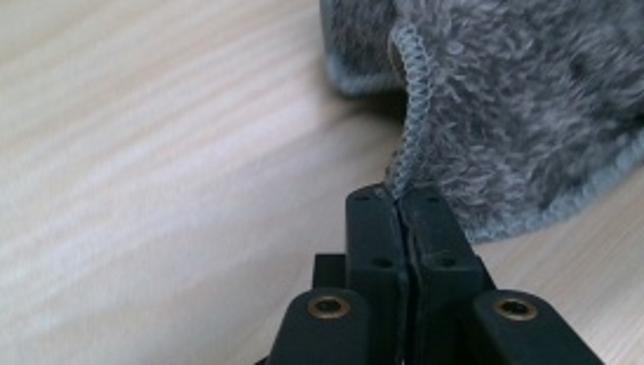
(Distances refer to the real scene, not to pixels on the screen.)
- point-to-point distance the spot at [125, 309]–the spot at [400, 328]: 9 centimetres
- est. distance the spot at [370, 5] to the spot at [121, 111]: 9 centimetres
- closer to camera (the spot at [400, 328] vs the spot at [370, 5]): the spot at [400, 328]
- the spot at [428, 236] distance from viewpoint: 9 centimetres
- sensor-to-spot at [125, 309] distance: 14 centimetres
- estimated depth of the spot at [309, 118]: 18 centimetres
- range to the spot at [158, 85]: 18 centimetres
